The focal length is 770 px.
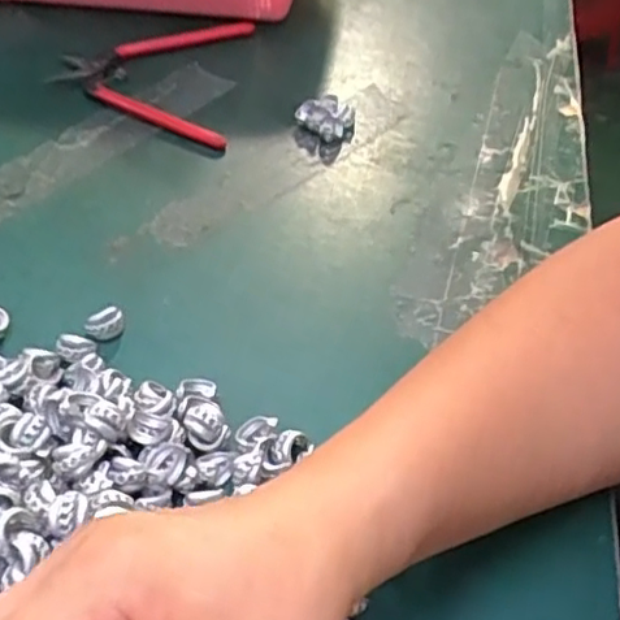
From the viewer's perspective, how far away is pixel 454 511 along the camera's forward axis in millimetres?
245

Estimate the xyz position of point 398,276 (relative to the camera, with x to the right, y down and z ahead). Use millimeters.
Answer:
(47, -18, 403)

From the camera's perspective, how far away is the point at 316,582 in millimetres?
200

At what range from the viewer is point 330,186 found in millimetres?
455

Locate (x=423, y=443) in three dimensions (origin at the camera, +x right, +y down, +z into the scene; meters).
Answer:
(0.036, 0.042, 0.239)

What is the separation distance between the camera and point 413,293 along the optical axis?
0.395 m

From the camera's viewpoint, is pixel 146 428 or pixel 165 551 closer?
pixel 165 551

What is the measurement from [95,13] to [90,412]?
0.386 metres

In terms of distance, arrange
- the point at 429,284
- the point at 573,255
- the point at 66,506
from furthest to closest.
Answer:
1. the point at 429,284
2. the point at 573,255
3. the point at 66,506

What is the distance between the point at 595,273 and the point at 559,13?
0.403 metres

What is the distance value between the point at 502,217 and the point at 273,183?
0.135 metres

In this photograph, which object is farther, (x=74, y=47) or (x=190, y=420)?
(x=74, y=47)

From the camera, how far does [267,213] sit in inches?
17.18

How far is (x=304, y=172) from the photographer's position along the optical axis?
466 mm

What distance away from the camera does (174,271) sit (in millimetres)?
404

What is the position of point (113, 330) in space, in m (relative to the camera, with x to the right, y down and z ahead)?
(-0.093, 0.010, 0.368)

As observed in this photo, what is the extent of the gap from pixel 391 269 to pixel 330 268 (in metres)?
0.032

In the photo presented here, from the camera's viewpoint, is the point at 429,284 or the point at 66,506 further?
the point at 429,284

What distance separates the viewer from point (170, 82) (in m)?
0.529

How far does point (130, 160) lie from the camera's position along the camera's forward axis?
0.473 m

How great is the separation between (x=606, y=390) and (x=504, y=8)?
0.441 metres

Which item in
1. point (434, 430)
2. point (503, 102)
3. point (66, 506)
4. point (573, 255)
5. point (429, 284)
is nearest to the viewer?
point (434, 430)

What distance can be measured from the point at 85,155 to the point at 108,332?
6.12 inches
